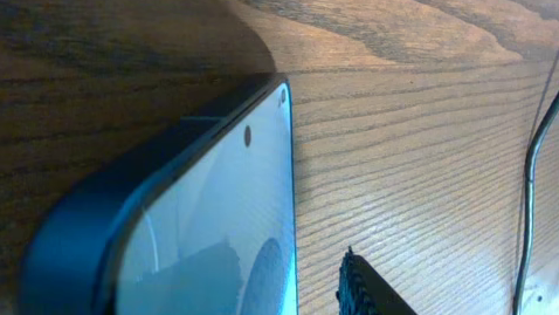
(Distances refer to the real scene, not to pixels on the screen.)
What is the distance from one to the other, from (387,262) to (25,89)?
13.7cm

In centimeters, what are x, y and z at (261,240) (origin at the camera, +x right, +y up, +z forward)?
(-0.4, -1.9, 9.1)

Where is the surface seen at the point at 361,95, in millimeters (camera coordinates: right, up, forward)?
(26, 20, 119)

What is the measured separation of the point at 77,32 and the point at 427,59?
114 mm

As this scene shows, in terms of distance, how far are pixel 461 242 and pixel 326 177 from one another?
0.371 ft

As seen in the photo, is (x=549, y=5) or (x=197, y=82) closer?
(x=197, y=82)

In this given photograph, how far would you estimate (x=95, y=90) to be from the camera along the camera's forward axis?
0.072 m

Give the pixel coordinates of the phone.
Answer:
(192,245)

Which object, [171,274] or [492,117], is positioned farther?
[492,117]

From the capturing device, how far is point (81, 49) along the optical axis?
69 millimetres

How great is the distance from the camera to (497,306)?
0.254m

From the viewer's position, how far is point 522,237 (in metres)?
0.251

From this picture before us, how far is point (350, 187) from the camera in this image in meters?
0.128

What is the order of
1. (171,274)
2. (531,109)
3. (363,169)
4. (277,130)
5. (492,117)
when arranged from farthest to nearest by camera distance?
1. (531,109)
2. (492,117)
3. (363,169)
4. (277,130)
5. (171,274)

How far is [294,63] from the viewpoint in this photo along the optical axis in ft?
0.327

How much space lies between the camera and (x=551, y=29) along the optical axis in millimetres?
198

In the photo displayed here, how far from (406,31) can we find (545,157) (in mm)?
178

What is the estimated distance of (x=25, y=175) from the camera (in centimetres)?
6.9
